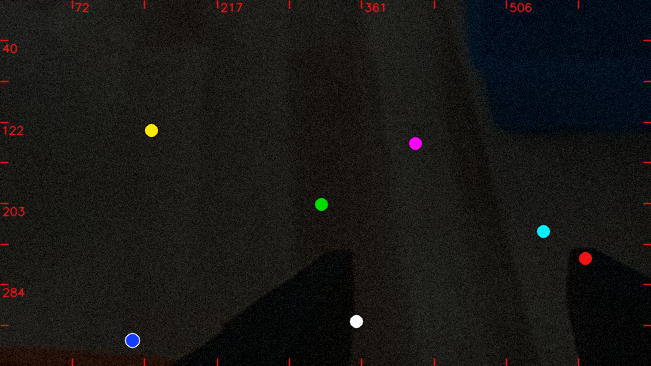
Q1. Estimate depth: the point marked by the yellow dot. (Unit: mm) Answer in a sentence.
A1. I'd say 307 millimetres.

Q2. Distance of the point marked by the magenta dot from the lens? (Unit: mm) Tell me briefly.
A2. Estimated at 275 millimetres.

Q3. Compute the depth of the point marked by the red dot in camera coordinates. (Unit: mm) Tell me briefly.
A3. Somewhere near 97 millimetres.

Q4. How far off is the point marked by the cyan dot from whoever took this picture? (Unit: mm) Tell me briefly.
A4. Roughly 240 millimetres from the viewpoint.

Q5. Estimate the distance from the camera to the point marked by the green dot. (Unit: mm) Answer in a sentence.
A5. The depth is 266 millimetres.

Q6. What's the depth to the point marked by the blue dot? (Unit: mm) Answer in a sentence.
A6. It's roughly 250 millimetres from the lens.

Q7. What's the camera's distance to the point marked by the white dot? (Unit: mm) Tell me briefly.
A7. Around 236 millimetres.

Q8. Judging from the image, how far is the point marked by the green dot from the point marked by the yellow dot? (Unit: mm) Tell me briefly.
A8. Close to 96 millimetres.

